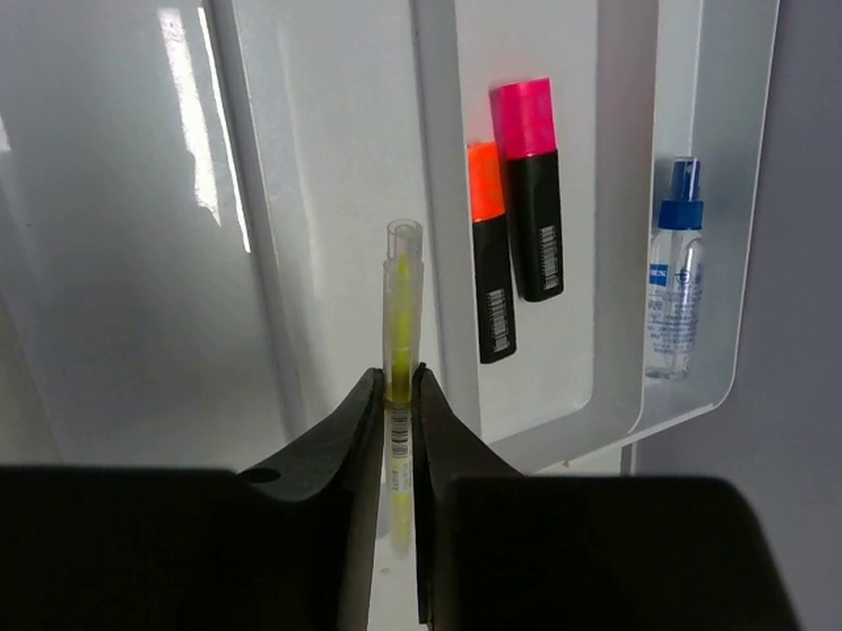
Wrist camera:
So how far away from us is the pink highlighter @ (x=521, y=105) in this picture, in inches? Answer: 9.1 in.
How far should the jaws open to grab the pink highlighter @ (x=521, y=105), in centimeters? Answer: 2.5 cm.
